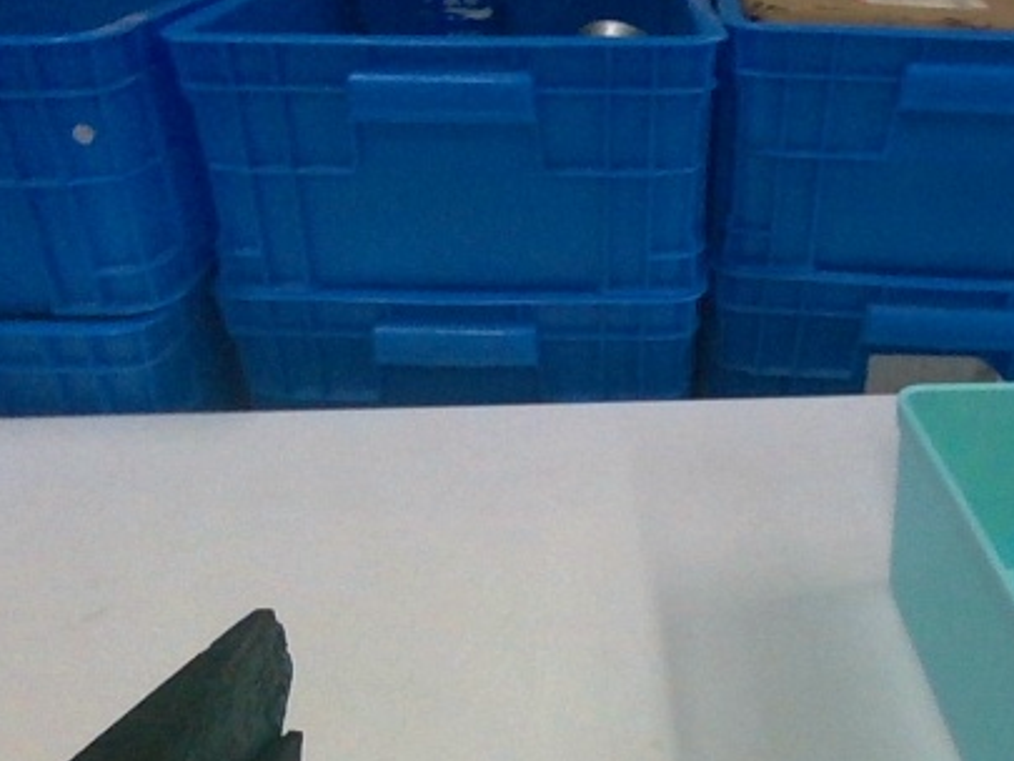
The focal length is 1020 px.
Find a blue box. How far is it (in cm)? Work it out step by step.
Location: (386, 156)
Opposite edges: (196, 116), (707, 116)
Apparent size = 707 - 196 = 511 px
Physical size: about 29.4 cm
Distance from the camera = focal length * physical size / apparent size = 1020 * 29.4 / 511 = 58.7 cm
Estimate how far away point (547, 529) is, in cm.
51.7
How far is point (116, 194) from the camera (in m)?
0.56
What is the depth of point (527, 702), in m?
0.42
